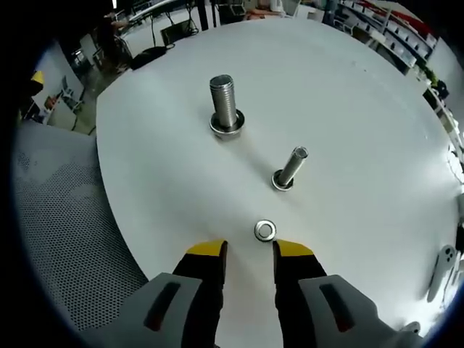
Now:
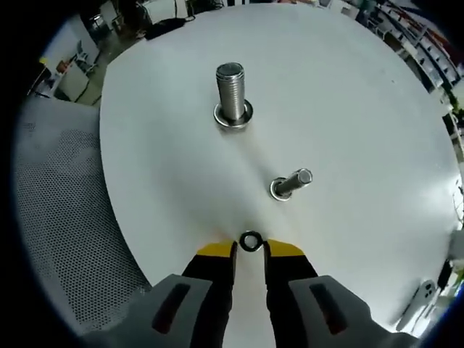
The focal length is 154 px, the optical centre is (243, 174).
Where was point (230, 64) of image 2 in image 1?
[221, 76]
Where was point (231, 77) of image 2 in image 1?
[223, 86]
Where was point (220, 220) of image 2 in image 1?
[228, 219]
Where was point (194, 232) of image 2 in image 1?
[205, 236]
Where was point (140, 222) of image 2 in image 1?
[148, 235]
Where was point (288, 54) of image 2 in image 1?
[266, 66]
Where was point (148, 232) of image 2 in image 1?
[157, 244]
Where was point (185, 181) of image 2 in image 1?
[190, 188]
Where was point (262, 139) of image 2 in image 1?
[256, 141]
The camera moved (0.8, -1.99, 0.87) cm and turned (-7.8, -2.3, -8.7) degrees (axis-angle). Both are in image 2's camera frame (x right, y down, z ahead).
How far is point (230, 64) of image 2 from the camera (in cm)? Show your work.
In image 1: (221, 76)
Lens distortion: too large to triangulate
Depth ≈ 8.6 cm
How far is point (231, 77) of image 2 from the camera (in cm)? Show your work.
In image 1: (223, 86)
Lens distortion: too large to triangulate
Depth ≈ 8.6 cm
